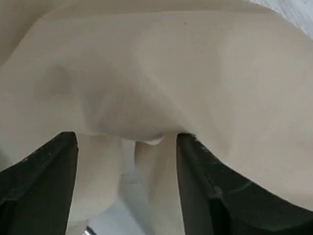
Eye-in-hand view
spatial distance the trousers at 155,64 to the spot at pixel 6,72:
8 cm
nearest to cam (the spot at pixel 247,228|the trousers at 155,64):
The spot at pixel 247,228
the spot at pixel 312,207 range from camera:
29 cm
